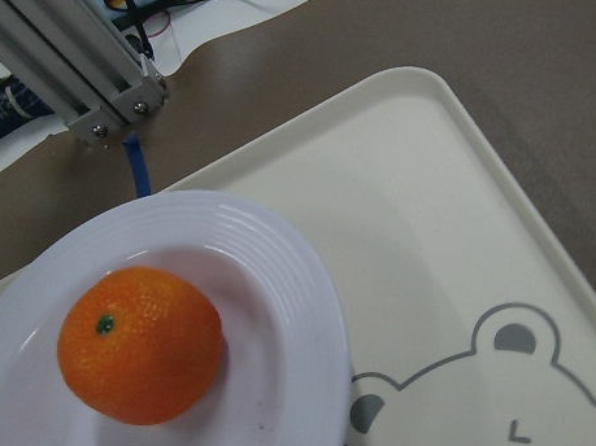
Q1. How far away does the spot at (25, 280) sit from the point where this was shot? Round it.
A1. approximately 12 in

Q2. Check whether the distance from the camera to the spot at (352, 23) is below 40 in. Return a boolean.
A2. true

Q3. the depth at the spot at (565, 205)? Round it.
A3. approximately 11 in

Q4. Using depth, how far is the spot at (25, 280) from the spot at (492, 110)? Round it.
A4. approximately 10 in

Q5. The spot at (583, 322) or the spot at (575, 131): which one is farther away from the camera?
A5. the spot at (575, 131)

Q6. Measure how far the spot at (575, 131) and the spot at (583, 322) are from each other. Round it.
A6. approximately 4 in

